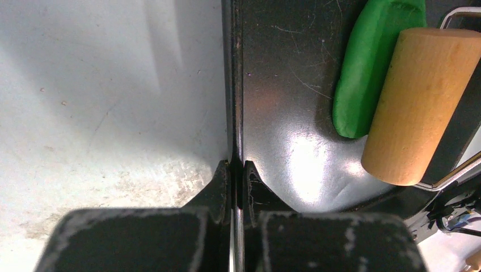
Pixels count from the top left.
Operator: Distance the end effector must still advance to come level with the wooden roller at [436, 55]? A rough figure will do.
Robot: 0.03 metres more.
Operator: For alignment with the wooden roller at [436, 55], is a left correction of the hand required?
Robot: no
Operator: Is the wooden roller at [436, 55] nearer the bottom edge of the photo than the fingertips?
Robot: No.
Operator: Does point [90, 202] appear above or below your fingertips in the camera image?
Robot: In the camera image, point [90, 202] is below the fingertips.
